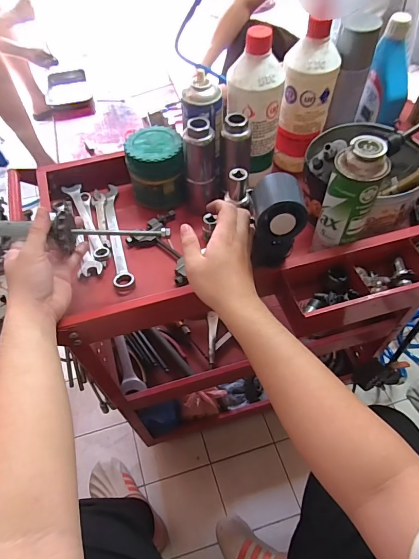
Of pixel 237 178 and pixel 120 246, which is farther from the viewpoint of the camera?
pixel 120 246

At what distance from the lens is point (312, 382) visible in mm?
369

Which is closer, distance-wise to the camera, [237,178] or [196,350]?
[237,178]

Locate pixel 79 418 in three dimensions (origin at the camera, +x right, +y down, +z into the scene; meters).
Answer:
(-0.436, 0.470, 1.125)

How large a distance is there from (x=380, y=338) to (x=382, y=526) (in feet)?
2.18

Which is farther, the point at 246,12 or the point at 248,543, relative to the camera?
the point at 246,12

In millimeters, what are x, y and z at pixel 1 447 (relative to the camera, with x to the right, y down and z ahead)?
(-172, 140, 273)

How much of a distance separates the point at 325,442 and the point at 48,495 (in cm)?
26.3

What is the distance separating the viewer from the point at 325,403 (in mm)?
356

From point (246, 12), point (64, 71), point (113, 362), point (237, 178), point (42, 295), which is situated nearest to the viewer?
point (42, 295)

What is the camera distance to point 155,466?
0.99 metres

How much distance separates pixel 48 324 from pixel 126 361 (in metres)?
0.38

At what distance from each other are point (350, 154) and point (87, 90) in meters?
1.99

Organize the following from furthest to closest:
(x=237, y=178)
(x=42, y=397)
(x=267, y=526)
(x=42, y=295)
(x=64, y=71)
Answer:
(x=64, y=71) > (x=267, y=526) > (x=237, y=178) > (x=42, y=295) > (x=42, y=397)

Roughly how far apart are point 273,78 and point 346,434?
51.1 centimetres

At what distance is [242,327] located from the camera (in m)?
0.42

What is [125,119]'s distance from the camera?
1.93 metres

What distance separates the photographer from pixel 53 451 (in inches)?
11.59

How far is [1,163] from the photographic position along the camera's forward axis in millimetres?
2046

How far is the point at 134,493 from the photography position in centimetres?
85.0

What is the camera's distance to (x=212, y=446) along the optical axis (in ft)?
3.34

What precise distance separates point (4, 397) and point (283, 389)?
27.9 cm

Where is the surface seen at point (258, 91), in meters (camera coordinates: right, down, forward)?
(0.071, -0.267, 0.597)
